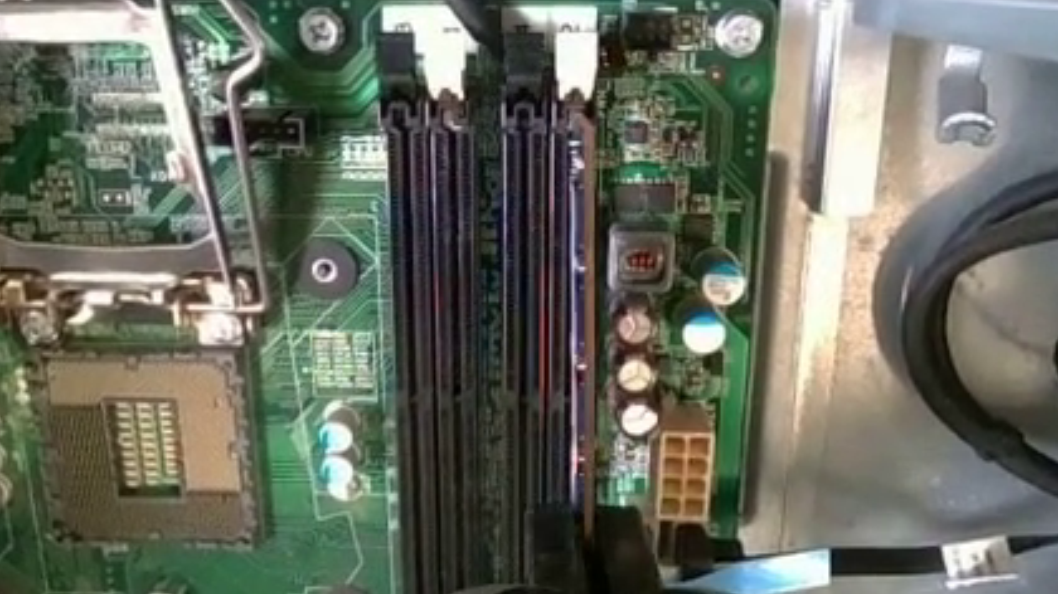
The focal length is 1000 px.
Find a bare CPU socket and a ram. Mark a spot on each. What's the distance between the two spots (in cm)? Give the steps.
Bare CPU socket: at (152, 436), depth ≈ 19.5 cm
Ram: at (583, 325), depth ≈ 17.7 cm
Gap in the image plane ≈ 8.6 cm
Depth gap = 19.5 - 17.7 = 1.8 cm
Total distance = √(gap in the image plane² + depth gap²) = √(8.6² + 1.8²) = 8.8 cm
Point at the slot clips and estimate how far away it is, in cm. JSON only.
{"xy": [560, 54], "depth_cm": 15.4}
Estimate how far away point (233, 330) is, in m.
0.187
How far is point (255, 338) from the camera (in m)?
0.189
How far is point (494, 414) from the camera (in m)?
0.188
